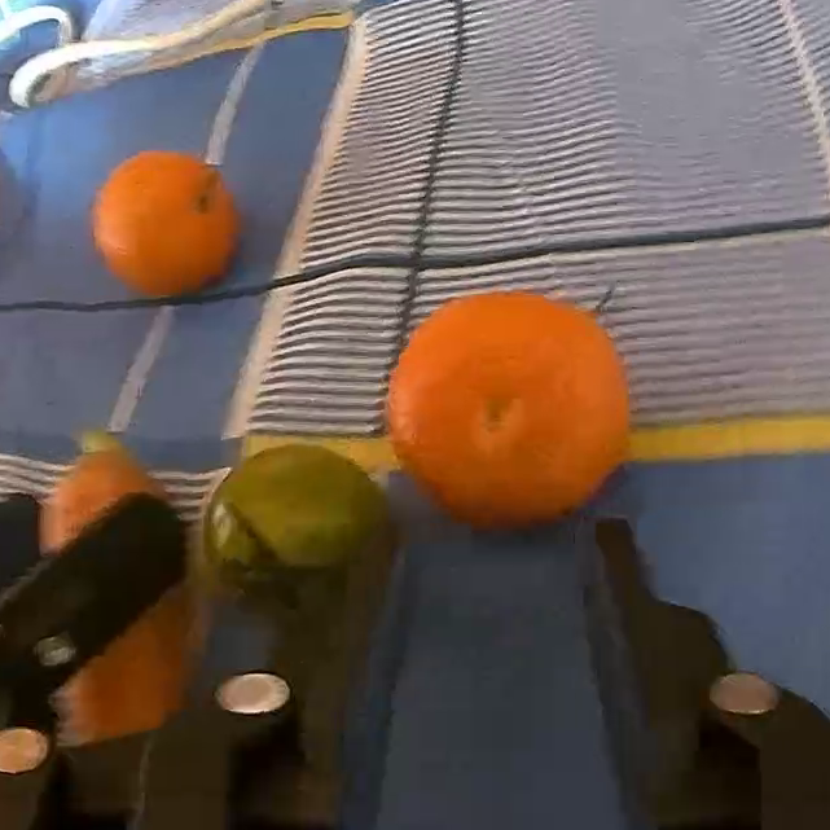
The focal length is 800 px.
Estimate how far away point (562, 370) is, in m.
0.12
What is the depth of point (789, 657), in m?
0.11
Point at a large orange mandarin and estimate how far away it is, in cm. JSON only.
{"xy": [509, 386], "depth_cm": 11.9}
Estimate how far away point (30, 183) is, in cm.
26.2
